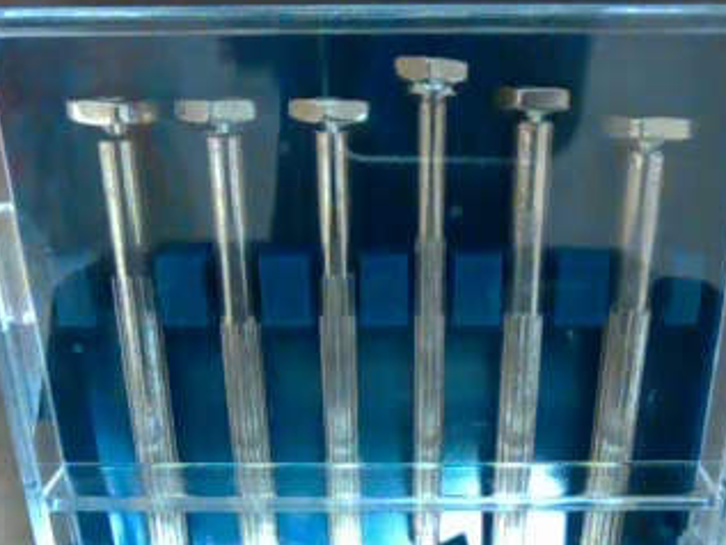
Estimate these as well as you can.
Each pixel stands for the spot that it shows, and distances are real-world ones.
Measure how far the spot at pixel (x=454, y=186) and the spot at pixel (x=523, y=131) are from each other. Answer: Somewhere around 0.8 centimetres.
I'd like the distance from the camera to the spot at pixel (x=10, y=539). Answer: 9.6 centimetres, roughly.
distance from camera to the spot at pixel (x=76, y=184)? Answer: It's about 7.3 centimetres away.
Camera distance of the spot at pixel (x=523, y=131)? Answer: Roughly 7.0 centimetres from the viewpoint.
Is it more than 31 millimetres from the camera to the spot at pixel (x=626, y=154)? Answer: yes
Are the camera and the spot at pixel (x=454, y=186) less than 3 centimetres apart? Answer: no
